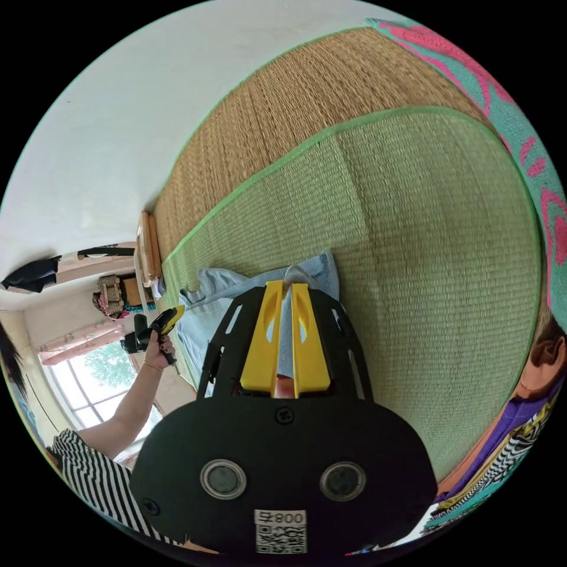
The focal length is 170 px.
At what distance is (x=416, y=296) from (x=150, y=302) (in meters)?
2.985

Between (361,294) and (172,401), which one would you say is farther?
(172,401)

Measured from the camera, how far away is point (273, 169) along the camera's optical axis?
0.220 meters

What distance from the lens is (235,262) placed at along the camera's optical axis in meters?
0.325

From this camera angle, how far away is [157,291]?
77.1 centimetres

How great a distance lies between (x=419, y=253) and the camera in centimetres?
13.7

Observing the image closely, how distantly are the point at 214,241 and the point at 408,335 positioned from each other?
39.8 centimetres

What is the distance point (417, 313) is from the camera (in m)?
0.150

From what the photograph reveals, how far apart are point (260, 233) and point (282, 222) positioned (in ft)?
0.153

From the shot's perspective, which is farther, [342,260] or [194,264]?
[194,264]

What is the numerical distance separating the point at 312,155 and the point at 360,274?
0.169 meters

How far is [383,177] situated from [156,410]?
14.488ft

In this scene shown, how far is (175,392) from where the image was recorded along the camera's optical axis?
2676 millimetres

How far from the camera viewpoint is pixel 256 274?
0.974 feet

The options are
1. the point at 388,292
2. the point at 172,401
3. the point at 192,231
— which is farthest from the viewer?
the point at 172,401

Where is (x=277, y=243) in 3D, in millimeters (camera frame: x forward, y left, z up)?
(251, 8, 69)

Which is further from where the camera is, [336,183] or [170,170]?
[170,170]

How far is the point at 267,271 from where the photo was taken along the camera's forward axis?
0.864 ft

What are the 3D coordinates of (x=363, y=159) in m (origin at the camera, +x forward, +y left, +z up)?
(0.143, -0.094, 0.148)

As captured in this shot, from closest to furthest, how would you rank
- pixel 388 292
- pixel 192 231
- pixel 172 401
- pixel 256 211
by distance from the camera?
pixel 388 292
pixel 256 211
pixel 192 231
pixel 172 401

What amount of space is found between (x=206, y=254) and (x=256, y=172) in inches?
9.30

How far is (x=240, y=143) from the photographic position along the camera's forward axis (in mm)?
244

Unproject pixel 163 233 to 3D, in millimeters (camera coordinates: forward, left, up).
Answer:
(613, 538, 247)
